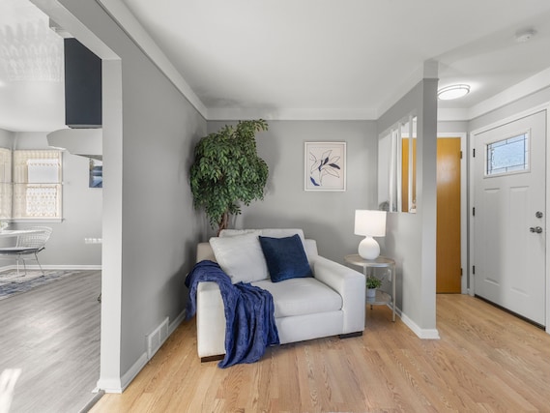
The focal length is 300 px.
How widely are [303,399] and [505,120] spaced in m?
3.43

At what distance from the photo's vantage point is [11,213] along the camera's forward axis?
17.6 feet

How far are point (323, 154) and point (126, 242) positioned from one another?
2.66 meters

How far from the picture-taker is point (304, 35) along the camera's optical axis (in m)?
2.18

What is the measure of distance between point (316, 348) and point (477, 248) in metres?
2.56

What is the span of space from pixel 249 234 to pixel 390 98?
217 centimetres

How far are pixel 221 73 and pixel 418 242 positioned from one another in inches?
93.8

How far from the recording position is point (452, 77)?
2.91 m

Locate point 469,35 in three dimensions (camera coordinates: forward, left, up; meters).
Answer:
(2.18, -1.41, 1.25)

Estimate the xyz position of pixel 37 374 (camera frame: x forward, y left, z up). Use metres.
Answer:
(2.04, 1.59, -1.13)

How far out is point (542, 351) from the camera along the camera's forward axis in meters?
2.38

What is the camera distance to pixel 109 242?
187 centimetres

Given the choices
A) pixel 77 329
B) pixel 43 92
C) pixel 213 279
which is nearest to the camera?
pixel 213 279

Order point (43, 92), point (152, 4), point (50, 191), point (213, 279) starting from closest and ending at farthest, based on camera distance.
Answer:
1. point (152, 4)
2. point (213, 279)
3. point (43, 92)
4. point (50, 191)

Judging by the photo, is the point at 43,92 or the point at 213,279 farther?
the point at 43,92

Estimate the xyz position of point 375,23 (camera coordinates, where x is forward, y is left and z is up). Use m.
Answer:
(2.03, -0.68, 1.24)

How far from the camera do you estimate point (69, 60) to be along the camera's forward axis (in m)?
2.16

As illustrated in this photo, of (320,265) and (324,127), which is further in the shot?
(324,127)

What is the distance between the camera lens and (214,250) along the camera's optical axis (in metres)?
2.82

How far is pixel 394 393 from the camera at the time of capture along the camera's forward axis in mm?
1852

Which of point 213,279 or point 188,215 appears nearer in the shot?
point 213,279

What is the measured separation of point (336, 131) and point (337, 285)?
2.09 metres

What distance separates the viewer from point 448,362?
7.26ft
